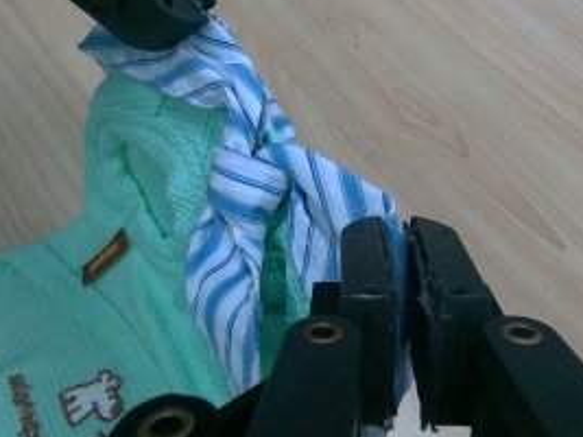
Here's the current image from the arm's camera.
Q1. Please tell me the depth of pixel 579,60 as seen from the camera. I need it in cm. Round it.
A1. 29 cm.

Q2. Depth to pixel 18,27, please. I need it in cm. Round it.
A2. 31 cm.

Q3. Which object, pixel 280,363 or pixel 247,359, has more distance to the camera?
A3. Pixel 247,359.

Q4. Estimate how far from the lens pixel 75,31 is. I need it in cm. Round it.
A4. 31 cm.

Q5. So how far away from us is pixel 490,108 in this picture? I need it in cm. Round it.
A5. 27 cm.

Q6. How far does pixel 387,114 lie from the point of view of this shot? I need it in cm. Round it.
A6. 27 cm.

